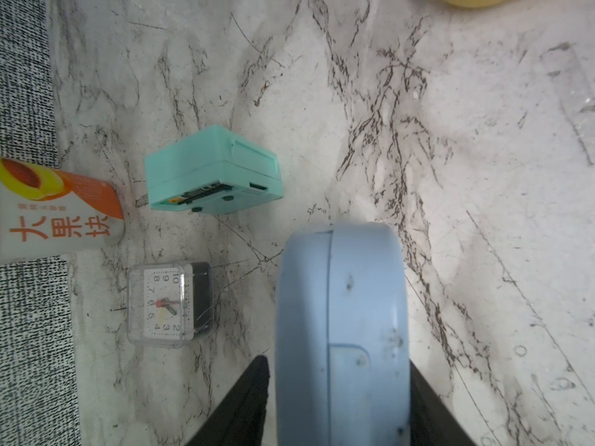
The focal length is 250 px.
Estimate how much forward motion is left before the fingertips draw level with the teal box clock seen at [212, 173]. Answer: The teal box clock seen at [212, 173]: 5.7 centimetres.
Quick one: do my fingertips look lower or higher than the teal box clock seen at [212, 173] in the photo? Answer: In the photo, the fingertips appear lower than the teal box clock seen at [212, 173].
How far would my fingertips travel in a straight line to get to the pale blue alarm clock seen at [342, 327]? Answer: 4.0 centimetres away.
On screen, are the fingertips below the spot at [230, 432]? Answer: No.
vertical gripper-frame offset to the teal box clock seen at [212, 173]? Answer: About 5.5 centimetres up.
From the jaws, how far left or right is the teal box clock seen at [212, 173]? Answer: Should be 5.5 centimetres left.
